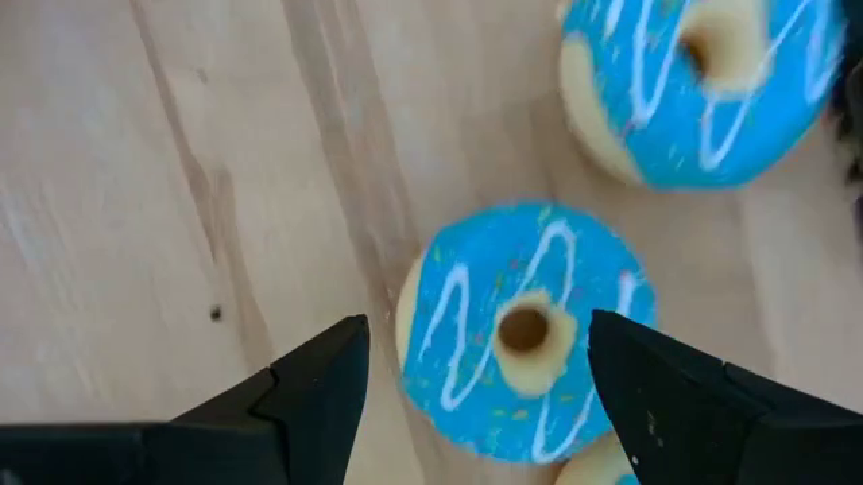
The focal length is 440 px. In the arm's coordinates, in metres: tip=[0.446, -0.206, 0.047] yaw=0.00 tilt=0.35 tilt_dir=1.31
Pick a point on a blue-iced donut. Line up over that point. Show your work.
Blue-iced donut: at (522, 338)
Spot straight below the gripper: (464, 312)
Offset right in the image ≈ 0.020 m
Offset up in the image ≈ -0.010 m
Image right, in the arm's axes = (cos(yaw), sin(yaw)) = (cos(0.00), sin(0.00)) = (1.000, 0.000)
Image up, in the arm's axes = (-sin(yaw), cos(yaw)) = (0.000, 1.000)
Move = offset right × image right + offset up × image up = 0.020 × (1.000, 0.000) + (-0.010) × (0.000, 1.000) = (0.020, -0.010) m
New position = tip + move = (0.446, -0.206) + (0.020, -0.010) = (0.466, -0.216) m
Length of the move = √(0.020² + (-0.010)²) = 0.022 m
Lined up already (within 0.02 m)? 0.022 ≥ 0.02, so no
